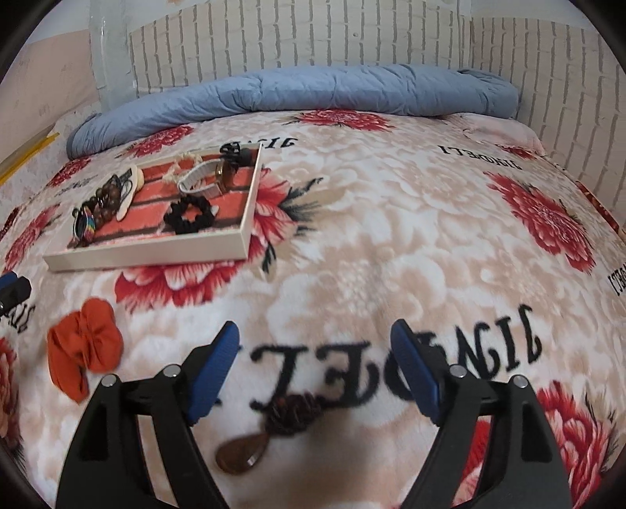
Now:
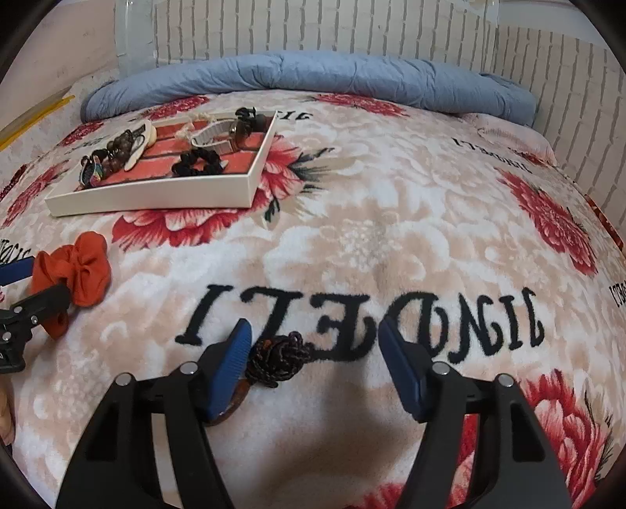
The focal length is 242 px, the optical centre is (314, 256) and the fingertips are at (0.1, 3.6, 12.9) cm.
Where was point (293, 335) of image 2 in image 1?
[303, 390]
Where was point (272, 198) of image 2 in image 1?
[267, 244]
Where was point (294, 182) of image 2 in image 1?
[286, 224]
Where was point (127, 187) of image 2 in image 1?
[123, 248]
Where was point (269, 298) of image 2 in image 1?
[277, 355]
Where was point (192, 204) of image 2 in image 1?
[189, 259]
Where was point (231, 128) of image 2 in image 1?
[217, 170]
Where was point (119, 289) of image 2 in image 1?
[133, 353]
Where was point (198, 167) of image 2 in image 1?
[189, 217]
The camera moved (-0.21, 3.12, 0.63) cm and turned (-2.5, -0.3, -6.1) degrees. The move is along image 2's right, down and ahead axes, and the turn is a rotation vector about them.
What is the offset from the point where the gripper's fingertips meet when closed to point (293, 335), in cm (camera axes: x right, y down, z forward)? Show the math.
Match in image 1: (303, 390)
Lens distortion: too large to triangulate
Estimated depth ≈ 11.6 cm
Right of the camera = (x − centre x) × depth ÷ focal length = (293 − 314) × 11.6 ÷ 242 = -1.0 cm
Down from the camera = (y − centre y) × depth ÷ focal length = (335 − 256) × 11.6 ÷ 242 = 3.8 cm
Offset = (right, down, depth) − fingertips = (-1.0, 3.8, 11.6) − (0.1, 3.6, 12.9) = (-1.1, 0.2, -1.3) cm
Would the fingertips close on that exact spot? yes
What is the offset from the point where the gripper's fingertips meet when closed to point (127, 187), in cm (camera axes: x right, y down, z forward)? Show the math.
Match in image 1: (123, 248)
Lens distortion: too large to triangulate
Estimated depth ≈ 17.9 cm
Right of the camera ≈ -18.5 cm
Down from the camera ≈ -6.9 cm
Offset = (right, down, depth) − fingertips = (-18.5, -6.9, 17.9) − (0.1, 3.6, 12.9) = (-18.6, -10.5, 5.0) cm
Would the fingertips close on that exact spot? no
